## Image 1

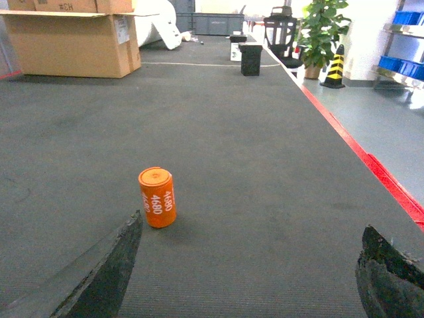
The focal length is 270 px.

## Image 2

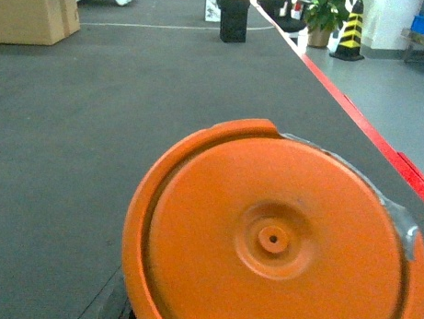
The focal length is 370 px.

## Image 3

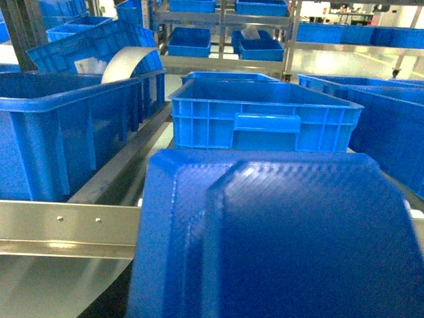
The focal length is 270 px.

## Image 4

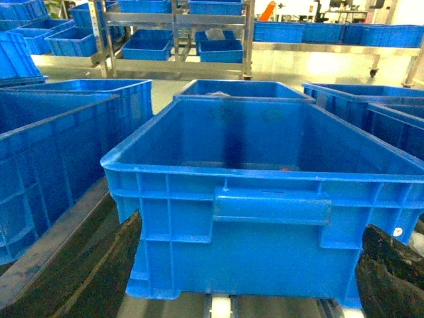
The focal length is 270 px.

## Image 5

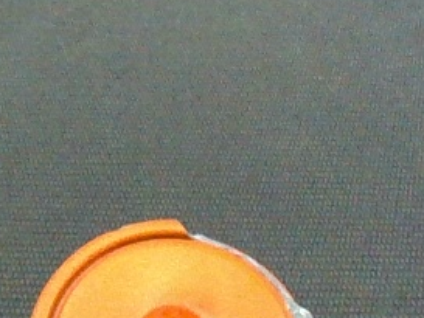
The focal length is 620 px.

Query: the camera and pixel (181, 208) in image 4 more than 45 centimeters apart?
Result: No.
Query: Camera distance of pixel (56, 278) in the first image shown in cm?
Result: 6.9 centimeters.
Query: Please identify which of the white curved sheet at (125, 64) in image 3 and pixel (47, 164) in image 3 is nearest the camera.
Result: Pixel (47, 164) in image 3.
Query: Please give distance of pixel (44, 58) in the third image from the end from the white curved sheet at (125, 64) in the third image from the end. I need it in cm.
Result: 26.8 centimeters.
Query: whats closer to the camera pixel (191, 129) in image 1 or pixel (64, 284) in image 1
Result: Pixel (64, 284) in image 1.
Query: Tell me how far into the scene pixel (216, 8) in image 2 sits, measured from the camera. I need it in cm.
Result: 156.1 centimeters.
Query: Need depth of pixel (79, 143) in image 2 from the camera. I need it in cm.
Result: 59.9 centimeters.
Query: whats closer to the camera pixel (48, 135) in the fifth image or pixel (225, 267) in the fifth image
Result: Pixel (225, 267) in the fifth image.
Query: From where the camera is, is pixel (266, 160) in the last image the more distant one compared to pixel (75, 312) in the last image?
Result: Yes.
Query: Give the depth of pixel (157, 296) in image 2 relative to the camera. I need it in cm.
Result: 6.5 centimeters.
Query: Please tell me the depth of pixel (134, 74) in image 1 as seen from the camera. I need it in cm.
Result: 123.0 centimeters.
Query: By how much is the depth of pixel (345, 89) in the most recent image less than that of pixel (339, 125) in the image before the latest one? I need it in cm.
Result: 18.4 centimeters.
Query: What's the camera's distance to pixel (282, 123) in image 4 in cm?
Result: 63.1 centimeters.
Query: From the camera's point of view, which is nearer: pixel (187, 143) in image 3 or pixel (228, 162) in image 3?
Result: Pixel (228, 162) in image 3.
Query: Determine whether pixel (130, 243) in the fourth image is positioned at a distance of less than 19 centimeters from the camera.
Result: Yes.
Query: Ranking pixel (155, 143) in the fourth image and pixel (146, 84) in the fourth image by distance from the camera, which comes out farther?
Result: Pixel (146, 84) in the fourth image.
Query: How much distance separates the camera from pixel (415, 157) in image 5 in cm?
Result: 24.0 centimeters.
